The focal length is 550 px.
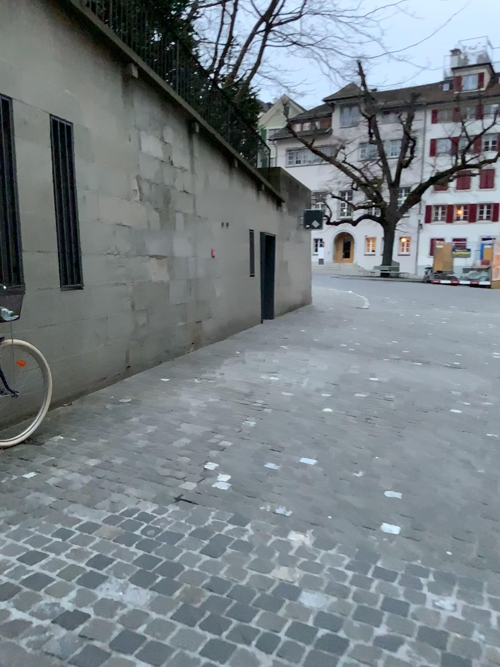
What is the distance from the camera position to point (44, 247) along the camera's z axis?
4.43 meters

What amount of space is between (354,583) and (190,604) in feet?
2.25

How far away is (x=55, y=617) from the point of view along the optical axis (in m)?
1.96

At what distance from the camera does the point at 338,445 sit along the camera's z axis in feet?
12.9

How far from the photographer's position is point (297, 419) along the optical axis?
4.52 meters

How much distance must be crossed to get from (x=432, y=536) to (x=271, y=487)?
0.91m

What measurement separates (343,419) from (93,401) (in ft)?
6.93

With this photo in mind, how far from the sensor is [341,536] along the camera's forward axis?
2.66 m

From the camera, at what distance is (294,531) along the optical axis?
106 inches

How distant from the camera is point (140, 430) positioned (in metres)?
4.03

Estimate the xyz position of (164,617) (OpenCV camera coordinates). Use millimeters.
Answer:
(-306, 1049, 1985)

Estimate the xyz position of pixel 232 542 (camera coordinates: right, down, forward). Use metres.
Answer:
(-0.08, 1.00, 2.55)

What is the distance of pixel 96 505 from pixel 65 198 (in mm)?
2909

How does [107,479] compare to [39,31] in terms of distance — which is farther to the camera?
[39,31]

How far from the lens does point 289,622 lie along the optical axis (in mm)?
2002

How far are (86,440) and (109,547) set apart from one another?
144cm

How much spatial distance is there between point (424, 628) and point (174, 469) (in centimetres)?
175

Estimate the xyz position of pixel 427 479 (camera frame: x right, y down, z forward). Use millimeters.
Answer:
(1104, 949, 3416)

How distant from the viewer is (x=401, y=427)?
4438 mm
